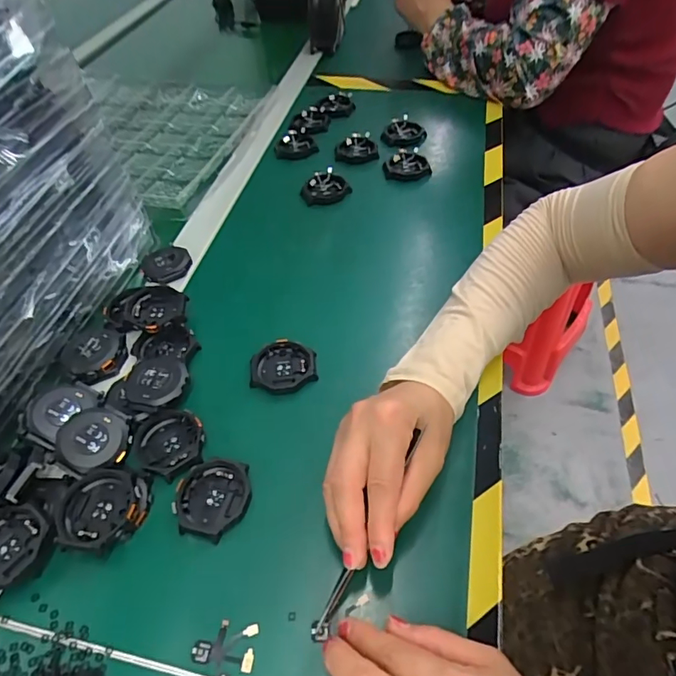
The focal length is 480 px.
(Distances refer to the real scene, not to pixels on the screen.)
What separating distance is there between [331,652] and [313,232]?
446mm

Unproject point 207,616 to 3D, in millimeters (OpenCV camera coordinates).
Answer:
(-77, 164, 281)

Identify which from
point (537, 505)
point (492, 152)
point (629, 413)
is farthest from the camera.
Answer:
point (629, 413)

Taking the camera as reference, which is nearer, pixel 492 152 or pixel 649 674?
pixel 649 674

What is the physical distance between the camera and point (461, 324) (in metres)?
0.353

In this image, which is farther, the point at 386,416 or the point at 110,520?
the point at 110,520

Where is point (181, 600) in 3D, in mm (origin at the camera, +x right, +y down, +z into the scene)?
(-95, 159, 287)

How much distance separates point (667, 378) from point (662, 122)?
76.0 cm

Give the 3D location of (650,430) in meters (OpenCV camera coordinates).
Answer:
(0.787, 0.232, 1.199)

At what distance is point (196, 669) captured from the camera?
0.265 meters

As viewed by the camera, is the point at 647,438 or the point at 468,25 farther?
the point at 647,438

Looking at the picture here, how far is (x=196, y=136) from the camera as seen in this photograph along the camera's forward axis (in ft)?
2.300

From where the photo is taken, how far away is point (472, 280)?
0.378 metres

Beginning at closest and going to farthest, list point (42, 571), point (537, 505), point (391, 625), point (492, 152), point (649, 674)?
point (391, 625) < point (42, 571) < point (649, 674) < point (492, 152) < point (537, 505)

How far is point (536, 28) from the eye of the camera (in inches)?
24.47

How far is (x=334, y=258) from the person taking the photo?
651 millimetres

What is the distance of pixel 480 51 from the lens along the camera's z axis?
0.693 m

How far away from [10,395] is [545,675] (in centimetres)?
50.2

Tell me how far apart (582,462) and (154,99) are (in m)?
1.187

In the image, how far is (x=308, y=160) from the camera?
0.633 meters

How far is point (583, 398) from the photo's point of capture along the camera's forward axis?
4.175 feet

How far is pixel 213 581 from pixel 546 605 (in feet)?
1.031

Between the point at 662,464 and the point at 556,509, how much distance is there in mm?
286
